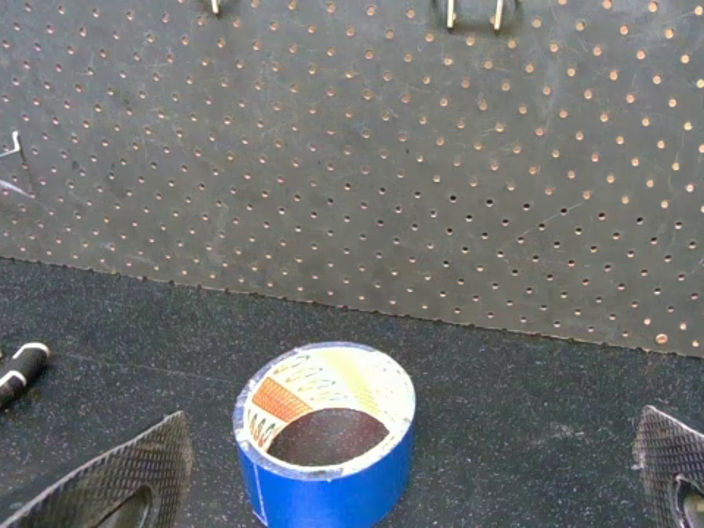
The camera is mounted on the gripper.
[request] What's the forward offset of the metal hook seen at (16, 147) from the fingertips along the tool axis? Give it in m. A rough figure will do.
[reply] around 0.31 meters
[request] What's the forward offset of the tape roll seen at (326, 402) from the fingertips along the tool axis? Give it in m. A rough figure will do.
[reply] around 0.14 meters
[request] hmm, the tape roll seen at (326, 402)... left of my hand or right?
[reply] left
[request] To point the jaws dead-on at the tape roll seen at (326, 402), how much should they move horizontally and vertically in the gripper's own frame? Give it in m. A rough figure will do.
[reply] 0.06 meters left; 0.14 meters down
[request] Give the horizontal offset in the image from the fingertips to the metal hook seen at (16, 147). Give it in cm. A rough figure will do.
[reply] 33 centimeters left
